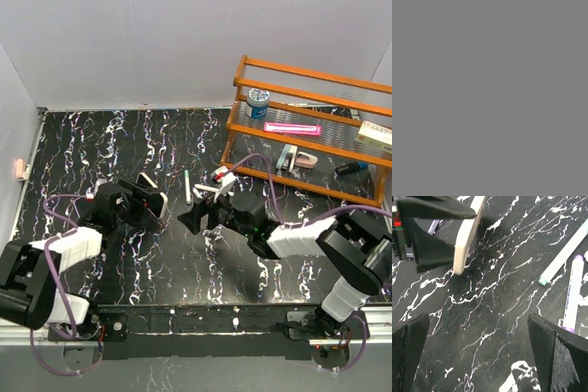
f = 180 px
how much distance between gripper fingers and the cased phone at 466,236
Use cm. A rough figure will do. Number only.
10

